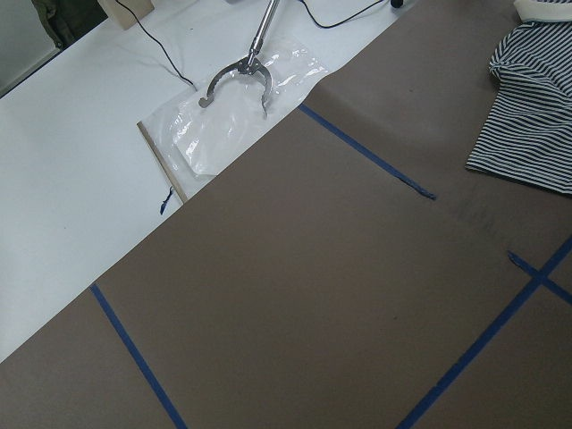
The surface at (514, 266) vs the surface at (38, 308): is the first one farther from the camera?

No.

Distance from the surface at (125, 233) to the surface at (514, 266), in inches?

About 23.9 inches.

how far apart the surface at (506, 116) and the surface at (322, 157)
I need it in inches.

About 9.9 inches.

